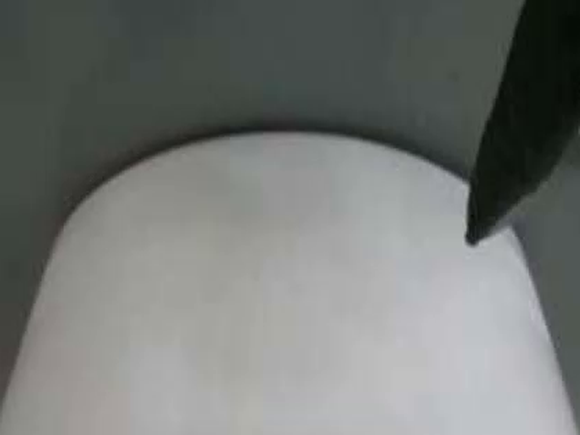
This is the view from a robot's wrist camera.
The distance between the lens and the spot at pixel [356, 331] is 0.17 m.
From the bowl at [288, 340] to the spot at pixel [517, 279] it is 0.09 m.
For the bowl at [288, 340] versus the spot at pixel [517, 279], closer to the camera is the bowl at [288, 340].
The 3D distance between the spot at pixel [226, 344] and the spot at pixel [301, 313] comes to 0.02 m.
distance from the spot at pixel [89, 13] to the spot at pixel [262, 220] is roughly 0.06 m
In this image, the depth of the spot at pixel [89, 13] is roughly 0.18 m.
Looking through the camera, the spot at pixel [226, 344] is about 0.17 m away.
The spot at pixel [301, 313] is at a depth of 0.17 m.
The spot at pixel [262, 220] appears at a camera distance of 0.19 m.
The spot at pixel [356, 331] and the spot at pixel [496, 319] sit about 0.05 m from each other.
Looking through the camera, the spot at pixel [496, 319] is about 0.20 m away.
